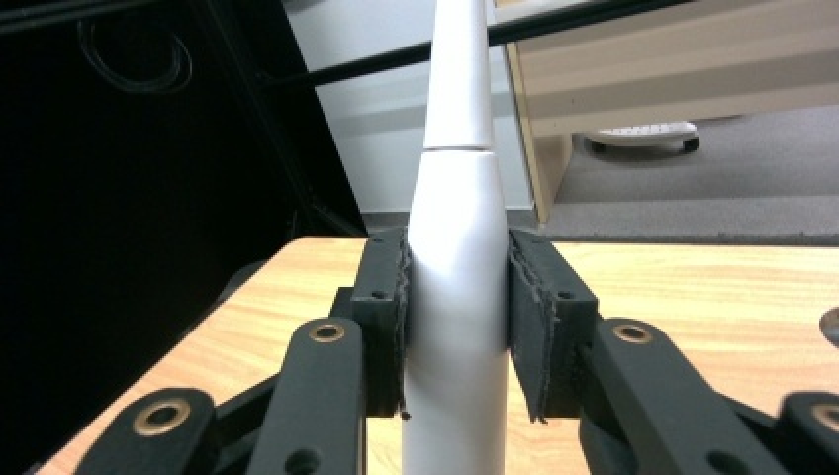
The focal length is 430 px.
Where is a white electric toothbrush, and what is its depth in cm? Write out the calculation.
Location: (456, 363)
Edge pixels: (408, 236), (507, 239)
Apparent size = sqrt((507 - 408)**2 + (239 - 236)**2) = 99 px
Physical size ~ 2.2 cm
Depth = focal length * physical size / apparent size = 430 * 2.2 / 99 = 9.6 cm
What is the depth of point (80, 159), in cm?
106.2
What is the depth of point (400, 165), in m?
1.617
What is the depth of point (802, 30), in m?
0.965
